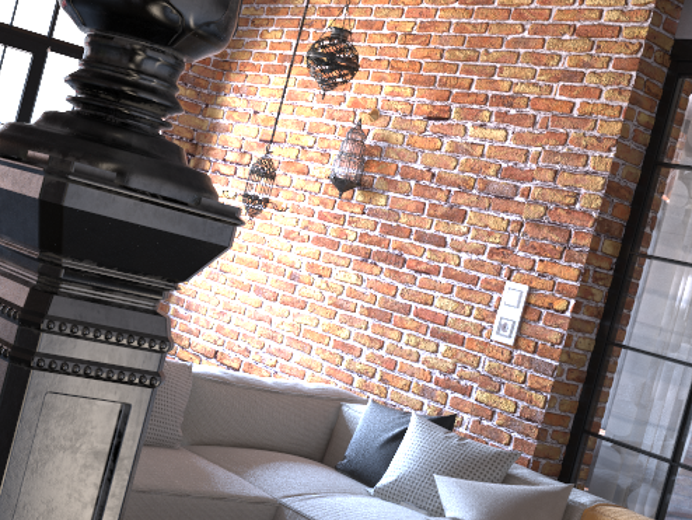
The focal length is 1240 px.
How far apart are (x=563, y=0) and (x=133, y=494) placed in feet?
9.35

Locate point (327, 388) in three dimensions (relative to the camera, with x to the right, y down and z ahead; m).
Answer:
(-0.09, 0.57, 5.54)

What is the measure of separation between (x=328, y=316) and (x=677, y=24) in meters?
2.12

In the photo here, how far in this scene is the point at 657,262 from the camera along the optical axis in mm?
5051

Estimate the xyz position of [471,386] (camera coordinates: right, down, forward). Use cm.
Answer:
(53, 54, 537)

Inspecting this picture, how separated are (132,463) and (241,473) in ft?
11.8

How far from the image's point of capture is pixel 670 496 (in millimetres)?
4811

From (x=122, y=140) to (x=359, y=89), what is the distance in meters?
5.30

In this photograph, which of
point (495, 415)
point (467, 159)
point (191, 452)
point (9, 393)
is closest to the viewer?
point (9, 393)

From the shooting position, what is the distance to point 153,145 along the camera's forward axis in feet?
3.51

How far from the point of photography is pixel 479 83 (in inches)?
224

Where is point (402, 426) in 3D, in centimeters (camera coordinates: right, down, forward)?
(22, 66, 498)

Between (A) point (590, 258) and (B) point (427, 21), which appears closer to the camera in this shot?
(A) point (590, 258)

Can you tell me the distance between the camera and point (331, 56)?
19.1 ft

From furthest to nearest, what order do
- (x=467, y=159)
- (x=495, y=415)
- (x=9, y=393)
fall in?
(x=467, y=159) > (x=495, y=415) > (x=9, y=393)

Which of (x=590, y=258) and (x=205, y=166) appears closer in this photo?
(x=590, y=258)

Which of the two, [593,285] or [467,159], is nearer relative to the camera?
[593,285]

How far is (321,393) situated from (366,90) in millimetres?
1646

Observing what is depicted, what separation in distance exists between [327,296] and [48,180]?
5.19 m

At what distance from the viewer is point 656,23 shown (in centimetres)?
508

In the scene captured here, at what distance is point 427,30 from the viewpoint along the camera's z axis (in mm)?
6000

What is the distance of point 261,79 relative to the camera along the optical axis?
22.7 feet

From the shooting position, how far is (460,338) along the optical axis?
5.47 meters
